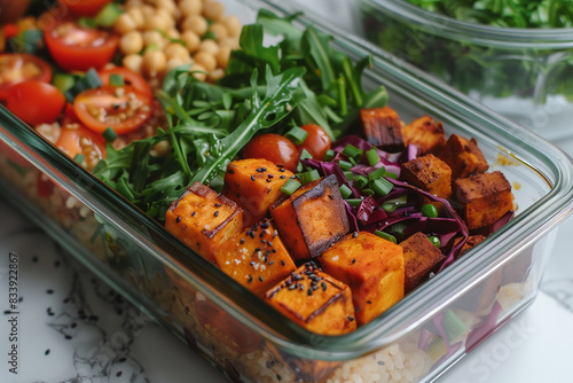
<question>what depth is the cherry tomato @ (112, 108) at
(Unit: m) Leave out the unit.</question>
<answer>0.411</answer>
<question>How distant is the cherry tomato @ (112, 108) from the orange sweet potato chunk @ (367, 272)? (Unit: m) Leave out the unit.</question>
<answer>0.148</answer>
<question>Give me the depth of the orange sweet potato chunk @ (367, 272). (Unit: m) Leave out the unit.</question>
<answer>0.314</answer>
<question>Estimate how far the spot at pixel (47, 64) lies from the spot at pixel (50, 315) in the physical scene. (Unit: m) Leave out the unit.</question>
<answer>0.128</answer>
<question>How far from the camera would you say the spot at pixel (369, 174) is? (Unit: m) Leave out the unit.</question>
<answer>0.359</answer>
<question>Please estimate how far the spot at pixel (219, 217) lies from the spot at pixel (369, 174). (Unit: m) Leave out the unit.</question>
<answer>0.060</answer>
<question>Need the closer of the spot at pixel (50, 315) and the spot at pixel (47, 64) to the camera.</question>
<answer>spot at pixel (50, 315)</answer>
